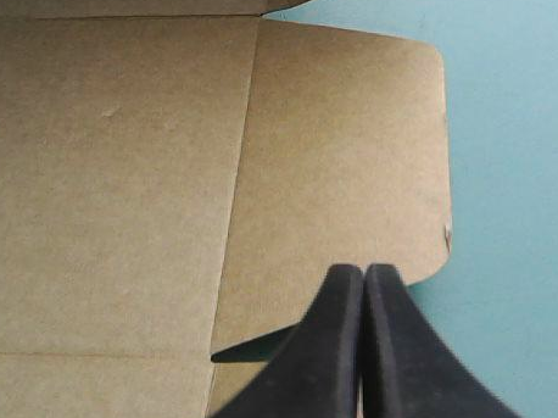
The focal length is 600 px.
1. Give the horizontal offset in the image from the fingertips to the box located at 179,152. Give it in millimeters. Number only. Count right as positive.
-93
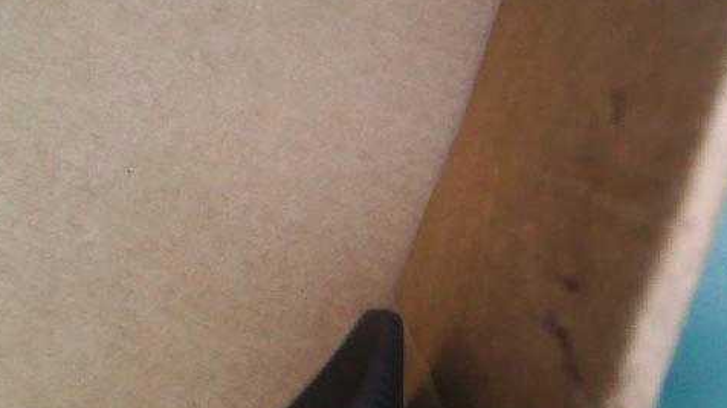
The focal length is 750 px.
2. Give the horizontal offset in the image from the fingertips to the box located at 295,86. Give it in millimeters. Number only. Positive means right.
-35
